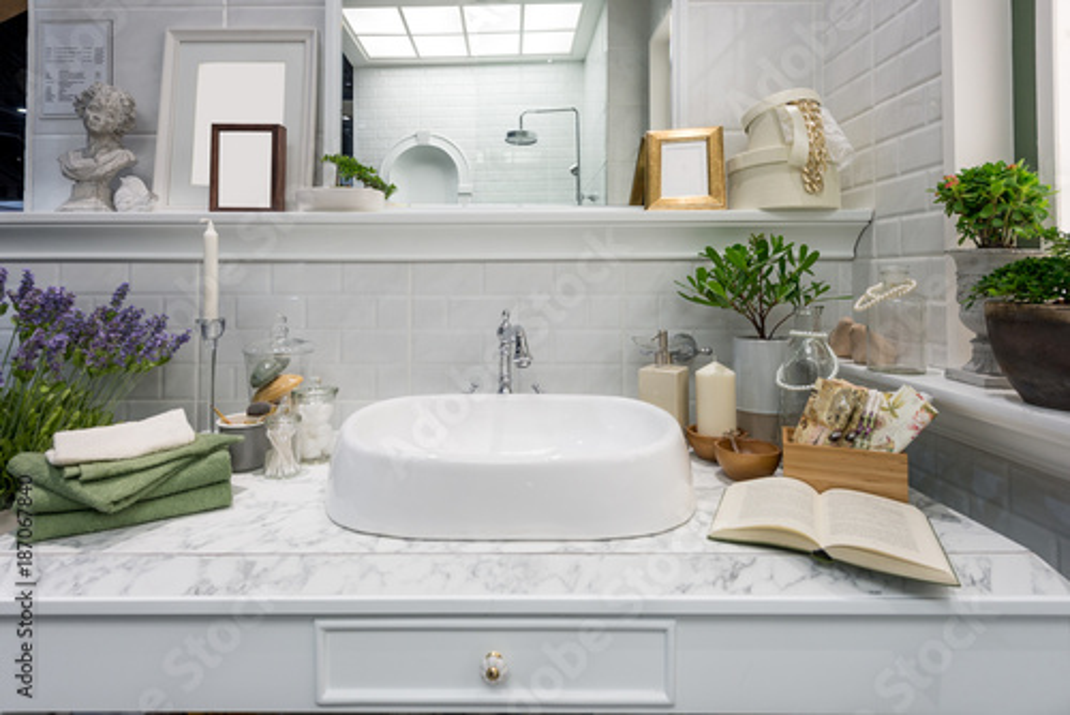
The framed photograph on counter at (232, 99) or the small glass container at (803, 362), farther from camera? Use a full sentence. -> In this photo, of the framed photograph on counter at (232, 99) and the small glass container at (803, 362), the more distant one is the framed photograph on counter.
Compare the depth of the white folded towel at (120, 439) and the small white bust sculpture; which is closer to the camera? Use a full sentence. -> Between the small white bust sculpture and the white folded towel at (120, 439), the nearer to the camera turns out to be the white folded towel.
Checking: how far is the folded green towel at (123, 476) from my camera right now? Use a full sentence. -> From where the picture was taken, the folded green towel at (123, 476) is about 787 mm away.
Depth-wise, which is further back, point (1011, 56) or the open book? Use a full sentence. -> Of point (1011, 56) and the open book, the camera is farther from point (1011, 56).
From this vantage point, how far off is point (893, 328)? Tell me briefly. -> The distance from the camera to point (893, 328) is 971 mm.
